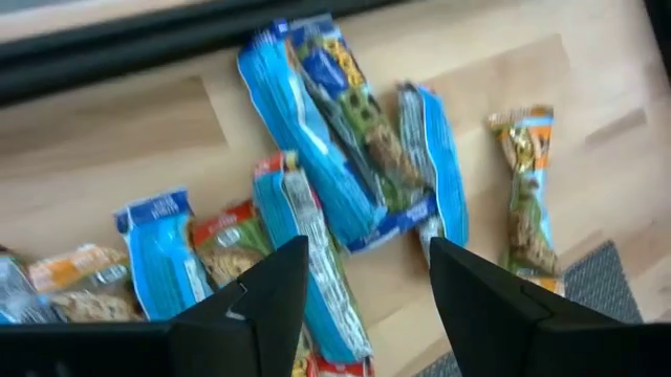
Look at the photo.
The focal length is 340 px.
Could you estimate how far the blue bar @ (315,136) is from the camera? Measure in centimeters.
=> ~18.0 centimeters.
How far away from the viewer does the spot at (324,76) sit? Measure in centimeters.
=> ~18.6 centimeters.
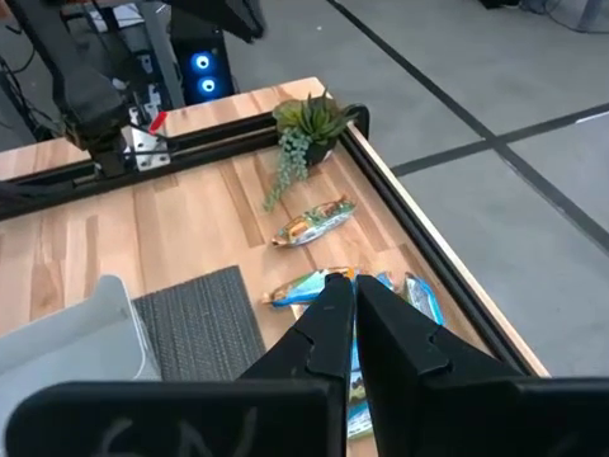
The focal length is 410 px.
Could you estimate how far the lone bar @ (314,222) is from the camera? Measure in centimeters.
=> ~56.6 centimeters.
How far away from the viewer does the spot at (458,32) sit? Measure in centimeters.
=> ~275.7 centimeters.
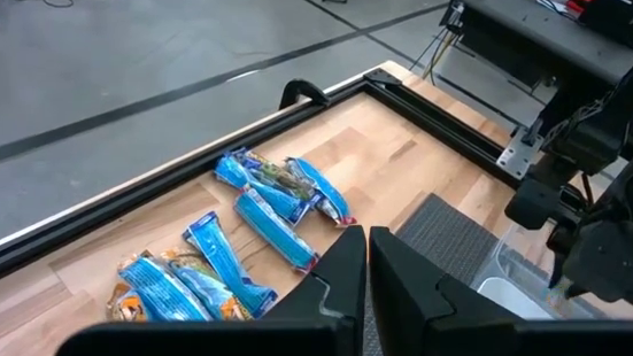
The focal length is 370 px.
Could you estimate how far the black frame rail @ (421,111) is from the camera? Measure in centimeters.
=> ~69.4 centimeters.
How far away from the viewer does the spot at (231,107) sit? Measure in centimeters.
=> ~195.0 centimeters.
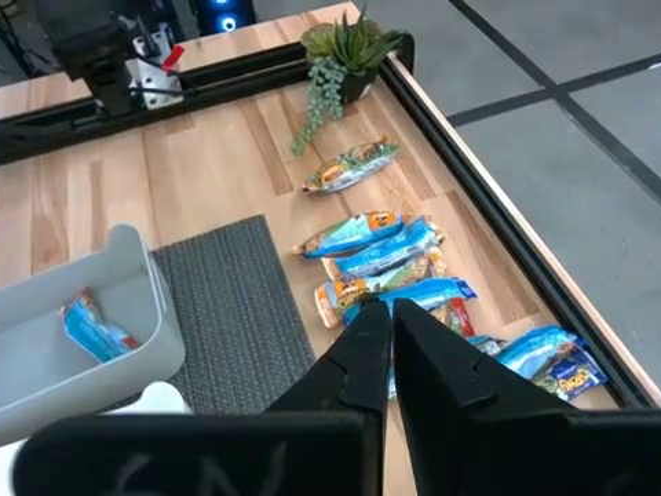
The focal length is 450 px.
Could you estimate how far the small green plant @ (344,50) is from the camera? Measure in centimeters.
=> ~56.2 centimeters.
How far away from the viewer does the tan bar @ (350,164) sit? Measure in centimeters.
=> ~53.4 centimeters.
